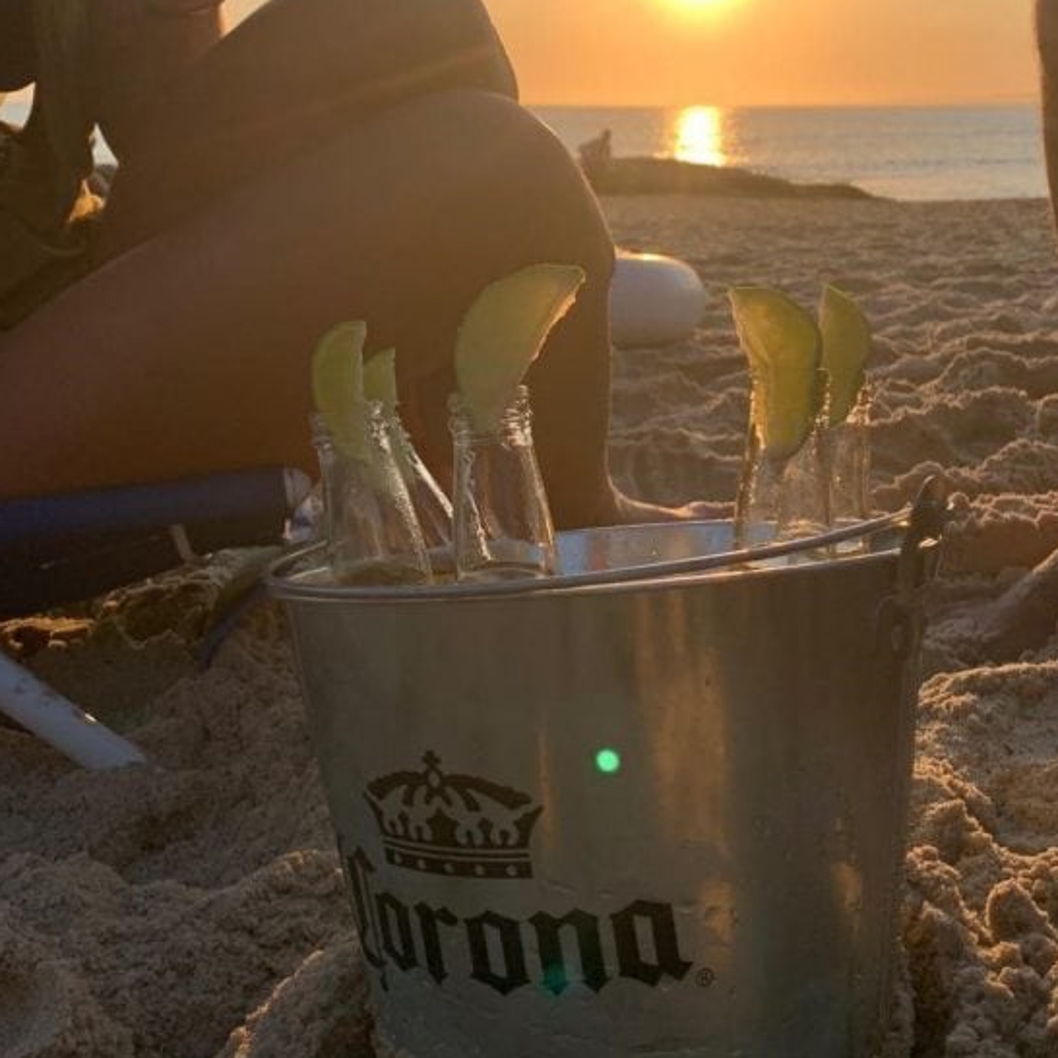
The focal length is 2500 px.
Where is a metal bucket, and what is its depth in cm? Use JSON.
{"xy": [626, 859], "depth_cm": 77.5}
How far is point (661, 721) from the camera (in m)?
0.769
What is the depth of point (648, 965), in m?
0.780
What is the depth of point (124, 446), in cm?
122.8
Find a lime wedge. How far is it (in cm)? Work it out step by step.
Position in the image: (508, 336)
Endpoints: (466, 407), (555, 262)
Apparent size = √((555 - 466)² + (407 - 262)²) = 170 px
Real size ≈ 5.7 cm
Distance = focal length × real size / apparent size = 2500 × 5.7 / 170 = 83.8 cm
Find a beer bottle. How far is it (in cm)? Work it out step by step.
Position in the image: (498, 497)
Endpoints: (460, 398), (508, 576)
Apparent size = √((508 - 460)² + (576 - 398)²) = 184 px
Real size ≈ 6.4 cm
Distance = focal length × real size / apparent size = 2500 × 6.4 / 184 = 87.0 cm
